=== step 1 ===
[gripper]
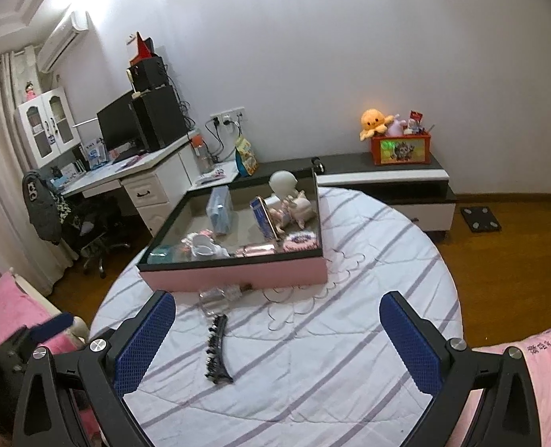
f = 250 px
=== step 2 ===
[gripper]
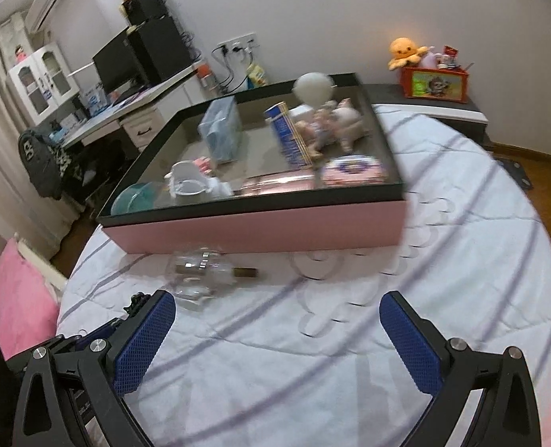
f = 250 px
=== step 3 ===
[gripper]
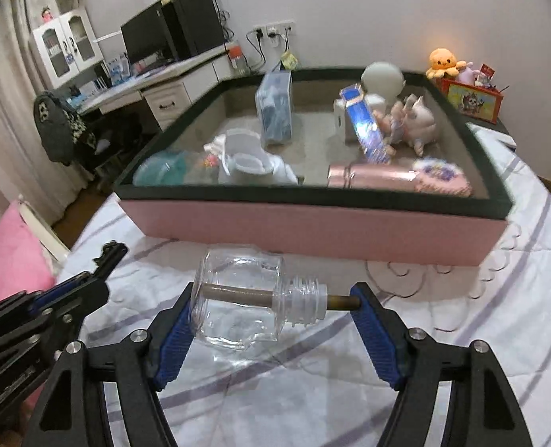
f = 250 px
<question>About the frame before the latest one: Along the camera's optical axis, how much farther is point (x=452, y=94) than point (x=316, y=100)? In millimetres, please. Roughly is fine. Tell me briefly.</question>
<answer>About 515 millimetres further away.</answer>
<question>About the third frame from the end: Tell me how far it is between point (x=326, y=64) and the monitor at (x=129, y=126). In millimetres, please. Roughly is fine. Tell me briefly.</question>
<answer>1340 millimetres</answer>
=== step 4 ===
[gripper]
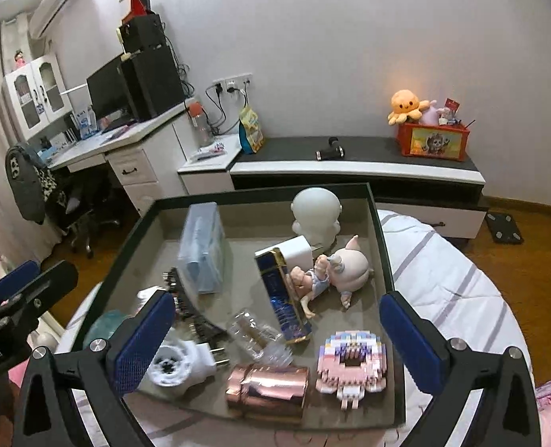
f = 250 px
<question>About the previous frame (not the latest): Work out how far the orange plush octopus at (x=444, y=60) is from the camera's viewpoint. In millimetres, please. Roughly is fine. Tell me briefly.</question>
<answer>673 millimetres.</answer>
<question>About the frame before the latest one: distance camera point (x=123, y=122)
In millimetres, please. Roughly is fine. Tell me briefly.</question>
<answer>About 1462 millimetres from the camera.</answer>
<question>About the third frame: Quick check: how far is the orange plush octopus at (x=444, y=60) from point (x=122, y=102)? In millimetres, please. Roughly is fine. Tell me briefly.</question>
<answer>It comes to 1632 millimetres.</answer>
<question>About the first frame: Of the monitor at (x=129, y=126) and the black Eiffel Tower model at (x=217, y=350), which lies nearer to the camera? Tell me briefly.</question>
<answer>The black Eiffel Tower model is nearer the lens.</answer>
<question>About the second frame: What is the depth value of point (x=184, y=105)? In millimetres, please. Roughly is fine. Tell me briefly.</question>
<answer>Roughly 1107 millimetres from the viewpoint.</answer>
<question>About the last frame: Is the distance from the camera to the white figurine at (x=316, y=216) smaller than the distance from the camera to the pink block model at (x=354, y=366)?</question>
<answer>No.</answer>
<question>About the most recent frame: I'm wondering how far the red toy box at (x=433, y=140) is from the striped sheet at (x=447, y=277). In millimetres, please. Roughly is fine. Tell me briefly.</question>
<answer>The distance is about 918 millimetres.</answer>
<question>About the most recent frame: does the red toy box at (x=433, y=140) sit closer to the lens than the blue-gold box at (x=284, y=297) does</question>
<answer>No.</answer>
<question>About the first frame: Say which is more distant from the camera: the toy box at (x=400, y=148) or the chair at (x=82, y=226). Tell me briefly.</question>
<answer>The chair, it's more distant.</answer>
